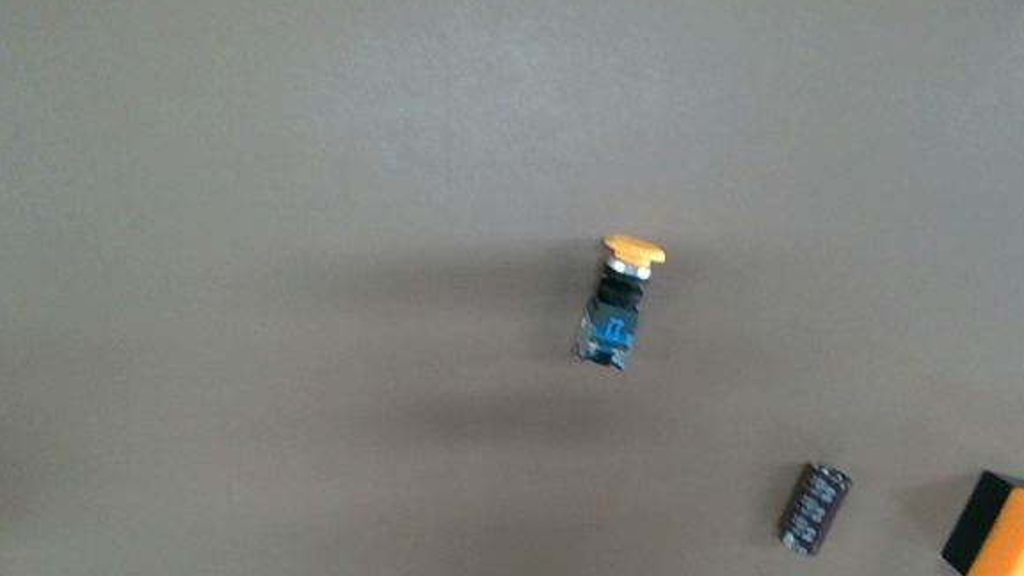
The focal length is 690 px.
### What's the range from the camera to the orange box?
~457 millimetres

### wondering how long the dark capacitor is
~65 millimetres

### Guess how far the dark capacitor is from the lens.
~486 millimetres

